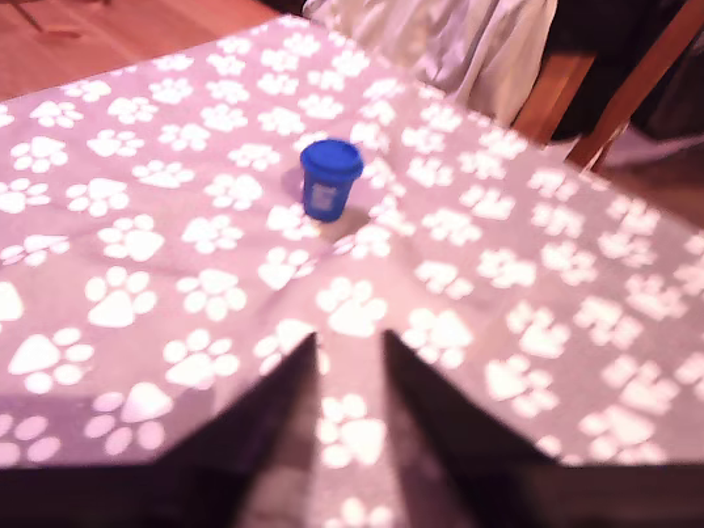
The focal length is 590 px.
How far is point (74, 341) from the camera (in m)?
0.26
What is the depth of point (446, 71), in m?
0.64
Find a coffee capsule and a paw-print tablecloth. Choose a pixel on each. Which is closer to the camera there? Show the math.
Coffee capsule: at (331, 177), depth ≈ 31.8 cm
Paw-print tablecloth: at (139, 294), depth ≈ 28.1 cm
Compare the depths: 28.1 < 31.8
Closer to the camera: paw-print tablecloth
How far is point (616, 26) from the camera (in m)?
0.51
